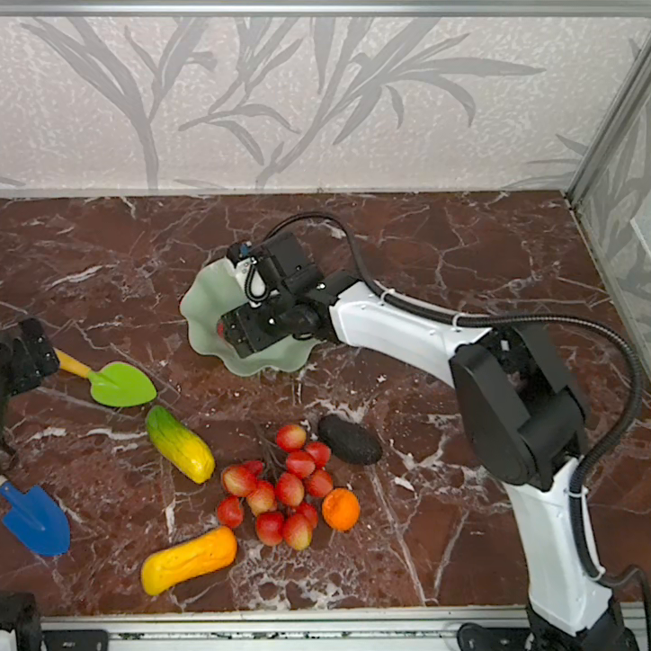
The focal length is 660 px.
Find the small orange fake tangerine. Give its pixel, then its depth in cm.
(341, 509), 83.5 cm
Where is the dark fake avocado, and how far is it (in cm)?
(352, 441), 88.3 cm
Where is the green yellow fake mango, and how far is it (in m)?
(182, 448), 0.882 m
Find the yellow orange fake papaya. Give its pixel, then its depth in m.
(181, 563), 0.792 m
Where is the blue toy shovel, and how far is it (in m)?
(33, 513), 0.857 m
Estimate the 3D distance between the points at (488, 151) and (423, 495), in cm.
65.0
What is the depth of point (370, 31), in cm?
103.1
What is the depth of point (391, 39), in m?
1.046
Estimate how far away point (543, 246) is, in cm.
117.2
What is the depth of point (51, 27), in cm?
101.1
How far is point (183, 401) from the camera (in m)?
0.973
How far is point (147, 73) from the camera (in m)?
1.087
